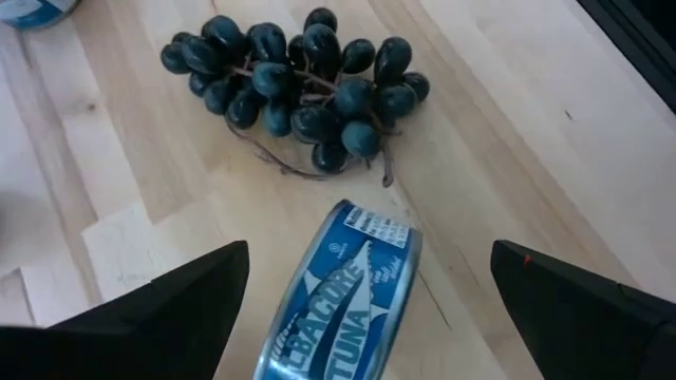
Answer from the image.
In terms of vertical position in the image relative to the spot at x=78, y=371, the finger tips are further up.
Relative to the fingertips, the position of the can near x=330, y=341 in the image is lower.
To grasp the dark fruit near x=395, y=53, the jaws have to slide right.
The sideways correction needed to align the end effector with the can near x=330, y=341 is 0.013m left.
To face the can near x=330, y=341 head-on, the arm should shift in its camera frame down.
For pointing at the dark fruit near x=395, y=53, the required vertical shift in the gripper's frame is up.
